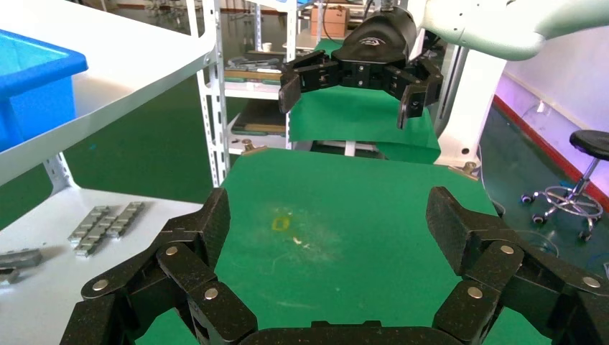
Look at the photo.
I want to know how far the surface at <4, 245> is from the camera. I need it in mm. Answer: roughly 619 millimetres
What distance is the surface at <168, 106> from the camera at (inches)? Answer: roughly 113.8 inches
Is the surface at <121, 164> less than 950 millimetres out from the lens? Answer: no
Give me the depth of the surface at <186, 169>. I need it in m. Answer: roughly 2.093 metres
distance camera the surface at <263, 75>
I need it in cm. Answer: roughly 151.7 centimetres
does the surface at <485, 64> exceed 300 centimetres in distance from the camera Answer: no
